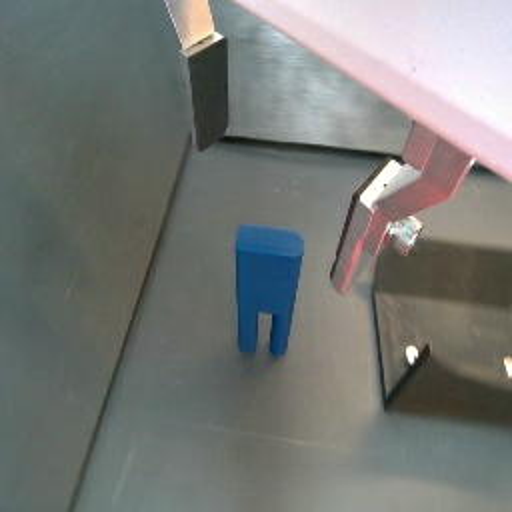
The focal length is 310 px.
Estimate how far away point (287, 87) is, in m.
0.364
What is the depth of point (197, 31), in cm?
12.3
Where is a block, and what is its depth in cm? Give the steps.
Position in the image: (269, 261)
Edge pixels: (236, 286), (294, 293)
Apparent size = √((294 - 236)² + (293 - 286)²) = 58 px
Physical size ≈ 3.7 cm
Distance = focal length · physical size / apparent size = 310 · 3.7 / 58 = 19.8 cm
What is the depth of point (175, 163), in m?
0.345
